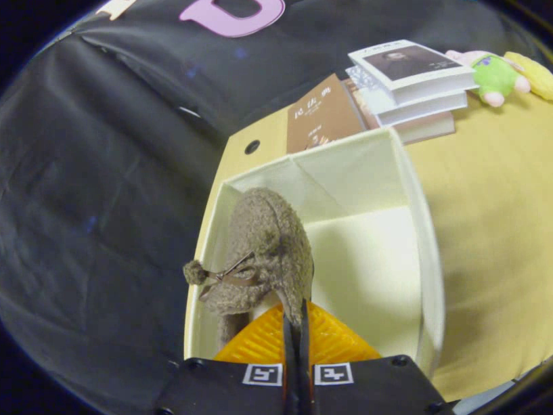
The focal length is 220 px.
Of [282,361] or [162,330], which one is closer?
[282,361]

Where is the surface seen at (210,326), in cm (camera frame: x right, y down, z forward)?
(-6.8, 13.1, 18.0)

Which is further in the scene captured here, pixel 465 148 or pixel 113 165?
pixel 113 165

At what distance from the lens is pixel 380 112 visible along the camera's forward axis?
284 millimetres

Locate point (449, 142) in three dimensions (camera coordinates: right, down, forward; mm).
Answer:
(271, -127, 263)

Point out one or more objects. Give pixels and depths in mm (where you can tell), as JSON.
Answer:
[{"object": "plush toy", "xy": [496, 76]}, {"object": "fuzzy brown shoe", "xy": [260, 258], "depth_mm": 134}, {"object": "yellow table", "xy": [502, 224]}, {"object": "open storage box", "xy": [401, 169]}]

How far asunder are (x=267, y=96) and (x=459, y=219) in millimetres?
770

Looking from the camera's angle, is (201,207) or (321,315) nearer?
(321,315)

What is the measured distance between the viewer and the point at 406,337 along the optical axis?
184 mm

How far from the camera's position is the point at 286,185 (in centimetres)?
25.5

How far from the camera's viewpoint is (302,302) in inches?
4.90

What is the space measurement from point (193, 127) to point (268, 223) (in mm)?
863

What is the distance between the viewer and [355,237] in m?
0.28

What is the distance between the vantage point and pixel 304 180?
9.47 inches

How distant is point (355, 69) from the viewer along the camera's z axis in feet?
1.32

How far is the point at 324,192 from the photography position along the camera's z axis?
0.840 ft

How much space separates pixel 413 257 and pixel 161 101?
1001mm

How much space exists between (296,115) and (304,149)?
15.9 centimetres
